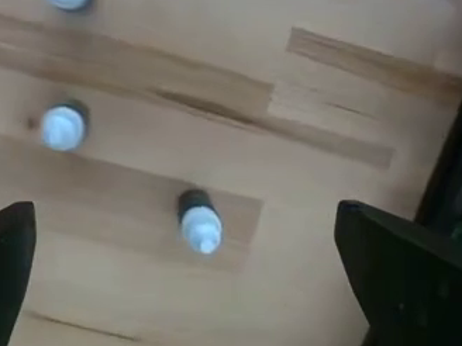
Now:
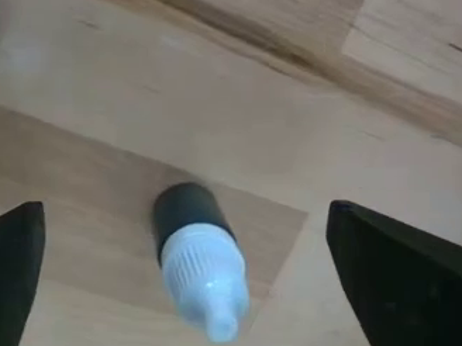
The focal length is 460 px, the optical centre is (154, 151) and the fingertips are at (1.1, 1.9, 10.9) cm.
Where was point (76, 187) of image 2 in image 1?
[134, 196]
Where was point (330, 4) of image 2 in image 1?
[257, 90]
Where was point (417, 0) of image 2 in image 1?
[303, 83]
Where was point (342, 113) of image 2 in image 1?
[273, 144]
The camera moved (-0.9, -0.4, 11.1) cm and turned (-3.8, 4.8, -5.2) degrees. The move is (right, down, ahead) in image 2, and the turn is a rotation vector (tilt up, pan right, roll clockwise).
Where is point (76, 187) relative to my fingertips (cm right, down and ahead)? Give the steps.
In image 1: (134, 196)
Lens distortion: small
Without the rotation = (134, 196) rotated by (3.8, -4.8, 5.2) degrees = (93, 162)
Shift in y = 162 - 187 = -25 px
Pixels from centre = 162 - 151 = 11 px
Depth = (focal length * move down - pixels from centre * move ahead) / shift = (460 * (-0.4) - 11 * 11.1) / (-25) = (-184 - 122.1) / (-25) = -306.1 / (-25) = 12.2 cm
Right of the camera = (x - centre x) * depth / focal length = (76 - 154) * 12.2 / 460 = -2.1 cm
Down from the camera = (y - centre y) * depth / focal length = (187 - 151) * 12.2 / 460 = 1.0 cm
Offset = (right, down, depth) - fingertips = (-2.1, 1.0, 12.2) - (1.1, 1.9, 10.9) = (-3.2, -0.9, 1.3) cm
Between the fingers? no
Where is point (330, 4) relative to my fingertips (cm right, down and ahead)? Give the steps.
In image 1: (257, 90)
Lens distortion: small
Without the rotation = (257, 90) rotated by (3.8, -4.8, 5.2) degrees = (224, 68)
Shift in x = 224 - 330 = -106 px
Pixels from centre = 224 - 154 = 70 px
Depth = (focal length * move right - pixels from centre * move ahead) / shift = (460 * (-0.9) - 70 * 11.1) / (-106) = (-414 - 777) / (-106) = -1191 / (-106) = 11.2 cm
Right of the camera = (x - centre x) * depth / focal length = (330 - 154) * 11.2 / 460 = 4.3 cm
Down from the camera = (y - centre y) * depth / focal length = (4 - 151) * 11.2 / 460 = -3.6 cm
Offset = (right, down, depth) - fingertips = (4.3, -3.6, 11.2) - (1.1, 1.9, 10.9) = (3.2, -5.5, 0.3) cm
Between the fingers? no
